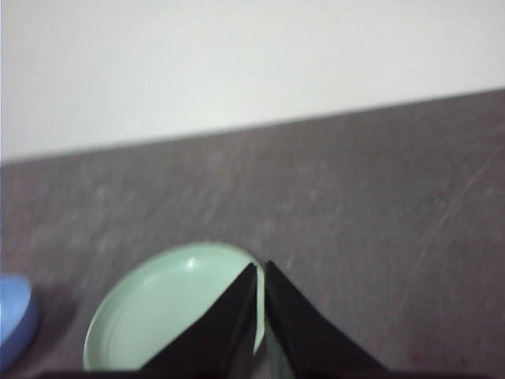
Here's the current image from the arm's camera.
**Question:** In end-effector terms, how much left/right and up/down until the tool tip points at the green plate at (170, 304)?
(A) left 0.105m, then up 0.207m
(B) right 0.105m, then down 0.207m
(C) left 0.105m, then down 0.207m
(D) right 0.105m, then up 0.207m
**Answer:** C

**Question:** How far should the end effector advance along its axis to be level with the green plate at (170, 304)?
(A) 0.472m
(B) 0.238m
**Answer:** B

